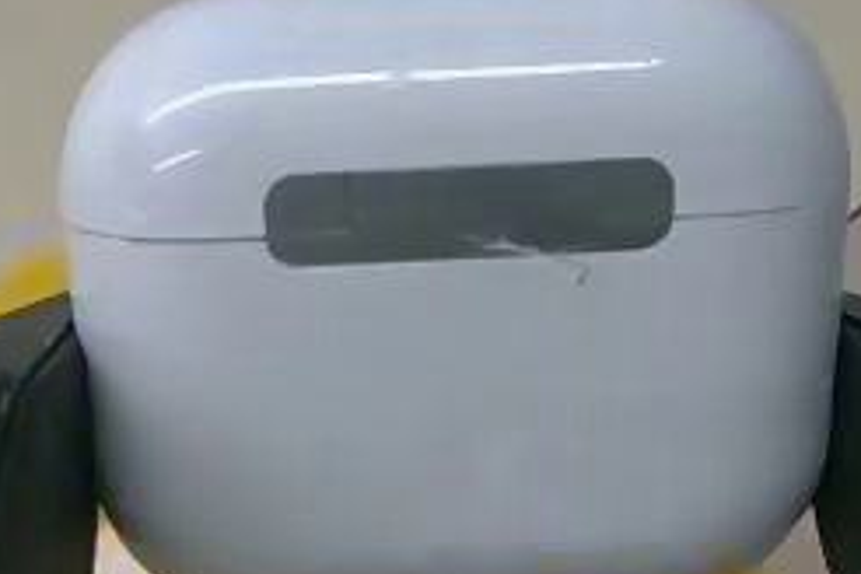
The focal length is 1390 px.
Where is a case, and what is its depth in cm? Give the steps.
Position in the image: (456, 281)
Edges: (75, 315), (840, 270)
Apparent span = sqrt((840 - 75)^2 + (315 - 270)^2) = 766 px
Real span: about 4.8 cm
Depth = focal length * real span / apparent span = 1390 * 4.8 / 766 = 8.7 cm
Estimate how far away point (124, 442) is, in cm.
8.8
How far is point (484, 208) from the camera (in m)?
0.083
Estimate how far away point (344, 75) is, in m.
0.083
